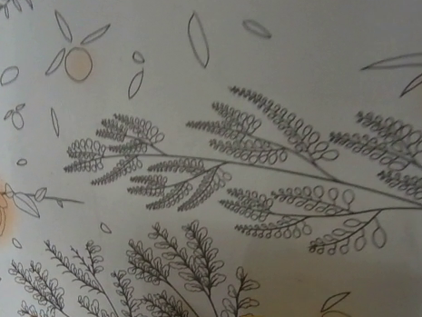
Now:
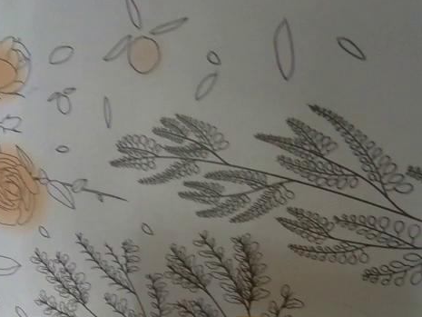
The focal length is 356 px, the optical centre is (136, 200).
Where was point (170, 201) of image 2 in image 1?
[121, 198]
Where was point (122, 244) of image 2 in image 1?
[86, 246]
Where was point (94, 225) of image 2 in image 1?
[59, 231]
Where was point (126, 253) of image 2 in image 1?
[91, 254]
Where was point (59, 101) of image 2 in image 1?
[13, 118]
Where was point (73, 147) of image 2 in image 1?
[31, 159]
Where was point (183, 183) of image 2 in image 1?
[130, 178]
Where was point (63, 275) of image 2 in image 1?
[38, 283]
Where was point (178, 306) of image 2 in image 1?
[145, 301]
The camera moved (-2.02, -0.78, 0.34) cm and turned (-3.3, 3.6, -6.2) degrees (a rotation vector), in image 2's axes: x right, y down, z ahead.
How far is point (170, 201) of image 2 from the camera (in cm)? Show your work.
In image 1: (121, 198)
Lens distortion: small
Corrected for the turn = (121, 198) rotated by (3.3, -3.6, 6.2) degrees = (100, 175)
Parallax in x = 100 − 170 = -70 px
Pixels from centre = 100 − 136 = -36 px
Depth = (focal length × move right − pixels from centre × move ahead) / parallax = (356 × (-2.02) − (-36) × 0.34) / (-70) = (-719.12 − (-12.24)) / (-70) = -706.88 / (-70) = 10.1 cm
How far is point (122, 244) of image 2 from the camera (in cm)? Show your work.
In image 1: (86, 246)
Lens distortion: small
Corrected for the turn = (86, 246) rotated by (3.3, -3.6, 6.2) degrees = (60, 219)
Parallax in x = 60 − 122 = -62 px
Pixels from centre = 60 − 136 = -76 px
Depth = (focal length × move right − pixels from centre × move ahead) / parallax = (356 × (-2.02) − (-76) × 0.34) / (-62) = (-719.12 − (-25.84)) / (-62) = -693.28 / (-62) = 11.2 cm
